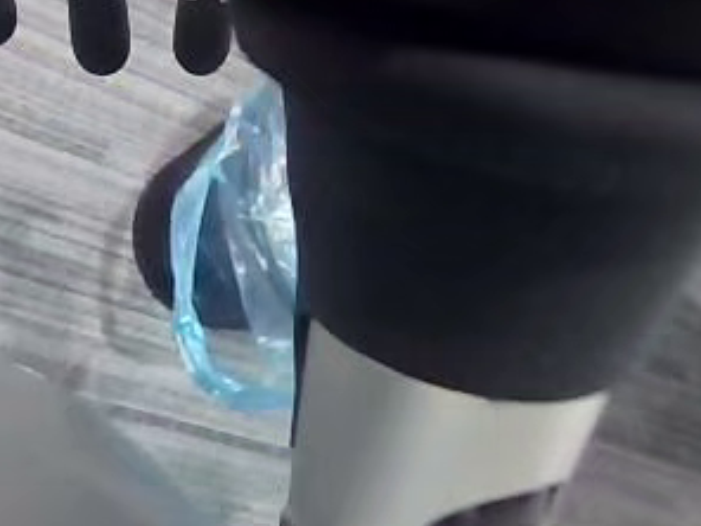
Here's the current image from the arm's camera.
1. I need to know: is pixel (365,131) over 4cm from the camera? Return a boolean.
true
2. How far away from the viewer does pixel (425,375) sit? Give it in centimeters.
It's roughly 8.0cm from the lens.
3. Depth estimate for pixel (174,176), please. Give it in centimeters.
Somewhere near 56.5cm.
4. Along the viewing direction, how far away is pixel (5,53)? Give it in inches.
20.5in or so.
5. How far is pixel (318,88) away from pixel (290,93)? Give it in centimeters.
They're about 0.6cm apart.
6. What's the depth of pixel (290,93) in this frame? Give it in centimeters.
Maybe 6.6cm.
